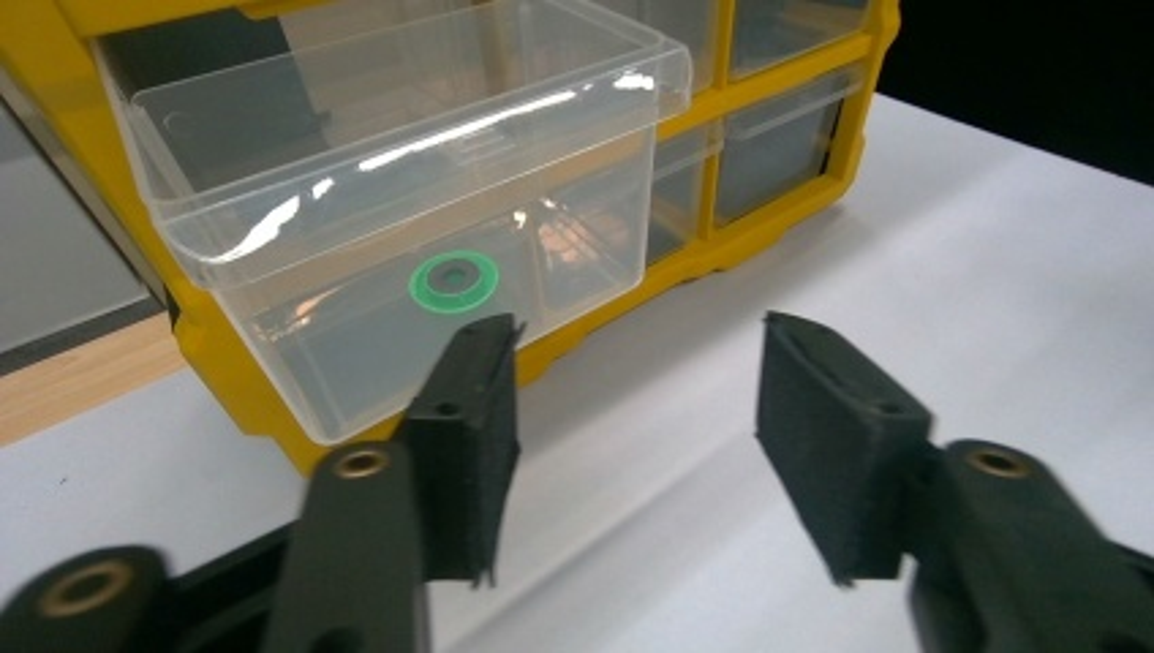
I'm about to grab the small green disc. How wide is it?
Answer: around 2.4 centimeters
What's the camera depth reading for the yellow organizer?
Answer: around 31.5 centimeters
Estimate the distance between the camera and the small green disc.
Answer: around 15.4 centimeters
